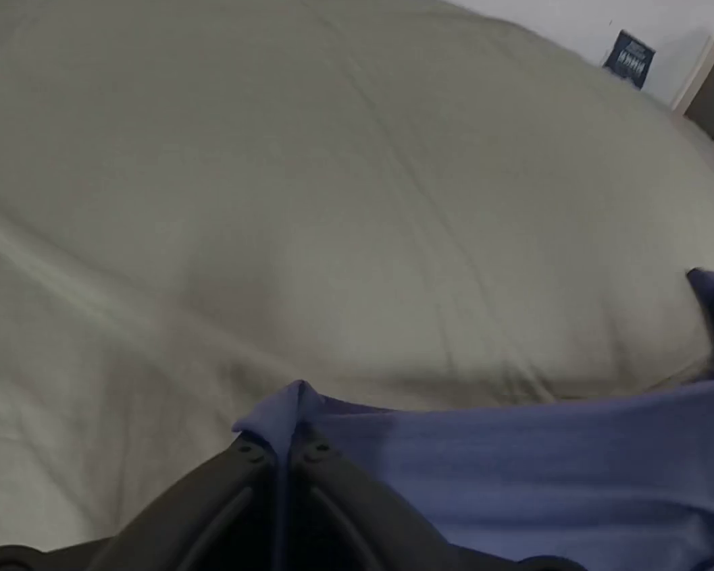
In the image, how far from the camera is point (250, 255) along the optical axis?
19.2 centimetres

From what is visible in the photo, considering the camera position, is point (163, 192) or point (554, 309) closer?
point (163, 192)

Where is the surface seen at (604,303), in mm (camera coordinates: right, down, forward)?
(184, 15, 250)

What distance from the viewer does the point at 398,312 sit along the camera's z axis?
0.198 metres

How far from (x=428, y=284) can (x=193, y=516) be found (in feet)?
0.565

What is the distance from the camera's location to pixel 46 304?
5.68 inches

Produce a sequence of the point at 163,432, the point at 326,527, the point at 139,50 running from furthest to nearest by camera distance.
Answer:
the point at 139,50 → the point at 163,432 → the point at 326,527

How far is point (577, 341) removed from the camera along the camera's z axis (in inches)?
8.79

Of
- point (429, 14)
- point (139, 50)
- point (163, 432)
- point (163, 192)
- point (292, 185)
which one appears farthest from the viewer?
point (429, 14)

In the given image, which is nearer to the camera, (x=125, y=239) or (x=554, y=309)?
(x=125, y=239)

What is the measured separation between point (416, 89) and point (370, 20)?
21.0 centimetres

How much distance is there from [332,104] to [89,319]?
0.243m

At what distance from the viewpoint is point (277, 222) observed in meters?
0.208

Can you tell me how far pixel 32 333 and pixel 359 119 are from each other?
26.8cm

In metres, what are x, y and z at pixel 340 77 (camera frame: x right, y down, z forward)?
(-0.009, -0.194, 0.324)

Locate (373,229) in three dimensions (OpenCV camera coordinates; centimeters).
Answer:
(1.0, -3.2, 22.4)

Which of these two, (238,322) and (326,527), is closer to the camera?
(326,527)

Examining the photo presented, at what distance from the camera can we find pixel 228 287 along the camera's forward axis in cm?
17.9

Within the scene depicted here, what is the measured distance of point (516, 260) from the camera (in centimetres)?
24.4

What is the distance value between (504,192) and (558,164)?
11.3 cm

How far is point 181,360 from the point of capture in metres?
0.153

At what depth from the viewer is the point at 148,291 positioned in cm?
16.5

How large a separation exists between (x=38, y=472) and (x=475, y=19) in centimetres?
87.4
